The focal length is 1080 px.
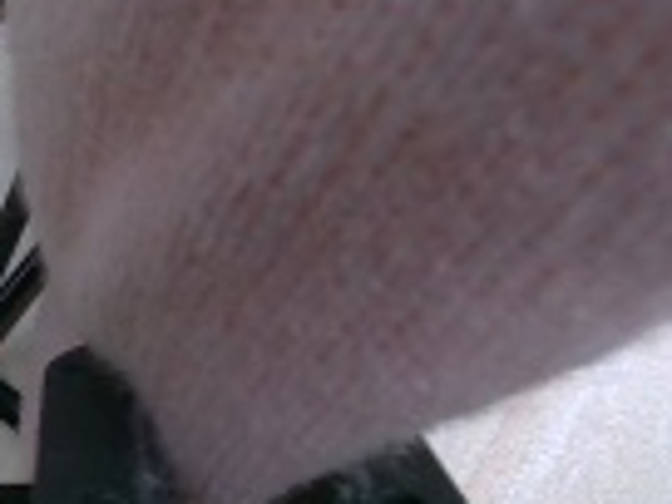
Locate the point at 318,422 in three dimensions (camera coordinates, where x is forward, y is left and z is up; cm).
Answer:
(7.9, 0.1, -1.2)

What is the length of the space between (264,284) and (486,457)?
0.100 metres

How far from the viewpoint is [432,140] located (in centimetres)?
6.4

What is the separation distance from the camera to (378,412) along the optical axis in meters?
0.075

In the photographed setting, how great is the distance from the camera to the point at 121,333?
9.0 centimetres

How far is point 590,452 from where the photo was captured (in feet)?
0.563

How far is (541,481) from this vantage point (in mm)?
169

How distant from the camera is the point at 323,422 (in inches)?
3.09

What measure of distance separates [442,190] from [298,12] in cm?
1.4

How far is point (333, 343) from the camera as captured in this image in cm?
7.4

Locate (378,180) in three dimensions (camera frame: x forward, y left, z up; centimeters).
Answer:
(6.7, -0.2, 0.4)

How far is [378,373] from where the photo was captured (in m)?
0.073

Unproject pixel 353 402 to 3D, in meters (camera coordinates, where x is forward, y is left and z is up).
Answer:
(0.076, -0.001, -0.011)

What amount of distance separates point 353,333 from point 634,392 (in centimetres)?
11.3

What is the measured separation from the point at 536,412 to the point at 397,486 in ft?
0.296

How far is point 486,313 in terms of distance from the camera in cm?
6.9

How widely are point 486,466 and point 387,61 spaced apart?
0.114 meters

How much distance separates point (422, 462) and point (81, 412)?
28 mm
